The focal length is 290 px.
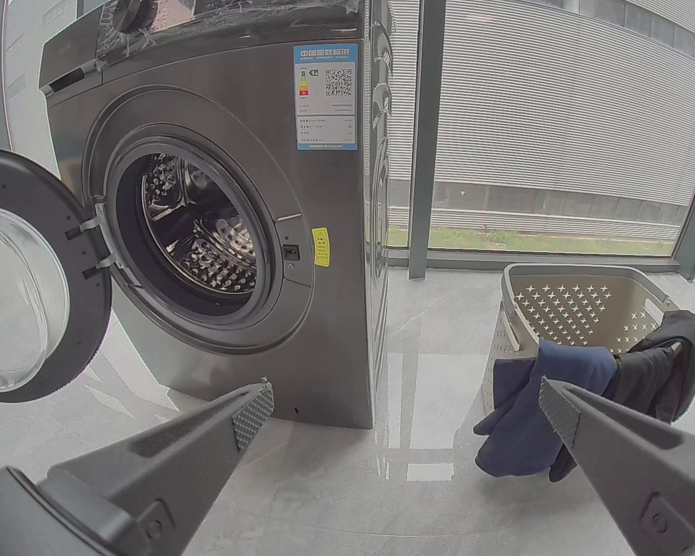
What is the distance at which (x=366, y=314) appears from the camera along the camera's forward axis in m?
0.421

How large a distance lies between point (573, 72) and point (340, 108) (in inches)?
42.41

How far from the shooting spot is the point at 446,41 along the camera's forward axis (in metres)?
0.742

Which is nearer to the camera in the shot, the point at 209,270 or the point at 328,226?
the point at 328,226

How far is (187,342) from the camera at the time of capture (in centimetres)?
55.9

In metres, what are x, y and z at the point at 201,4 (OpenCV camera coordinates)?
(-0.173, -0.282, 0.216)

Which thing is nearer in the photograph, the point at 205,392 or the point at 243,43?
the point at 243,43

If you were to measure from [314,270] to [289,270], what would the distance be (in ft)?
0.128

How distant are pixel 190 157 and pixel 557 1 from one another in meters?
1.226

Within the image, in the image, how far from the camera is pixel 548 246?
1.098 m

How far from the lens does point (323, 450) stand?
0.604 meters

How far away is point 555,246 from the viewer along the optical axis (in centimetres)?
109.2

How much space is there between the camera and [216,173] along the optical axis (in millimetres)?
340

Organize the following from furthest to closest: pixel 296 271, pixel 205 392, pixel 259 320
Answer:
pixel 205 392 > pixel 259 320 > pixel 296 271

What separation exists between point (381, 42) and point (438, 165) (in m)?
0.763

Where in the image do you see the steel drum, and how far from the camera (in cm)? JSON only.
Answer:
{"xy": [196, 231], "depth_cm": 55.2}

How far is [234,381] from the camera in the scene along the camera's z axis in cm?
60.3

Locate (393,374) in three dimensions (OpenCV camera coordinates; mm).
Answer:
(116, 261, 763)
